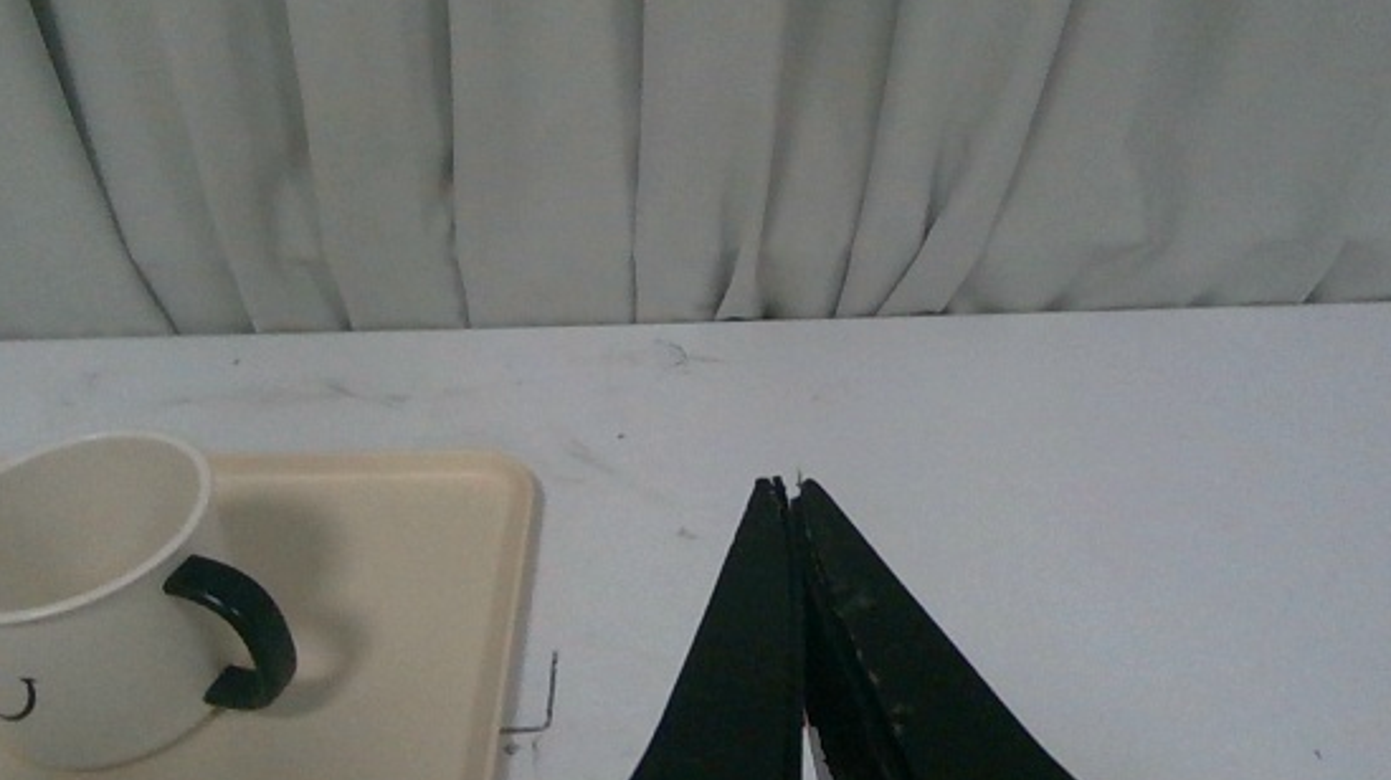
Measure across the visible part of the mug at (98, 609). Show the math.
Actual span ≈ 11.7 cm
Edge pixels: (24, 456), (164, 745)
Span in pixels = sqrt((164 - 24)^2 + (745 - 456)^2) = 321 px
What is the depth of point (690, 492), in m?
0.498
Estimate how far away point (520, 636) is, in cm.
42.1
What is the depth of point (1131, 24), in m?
0.512
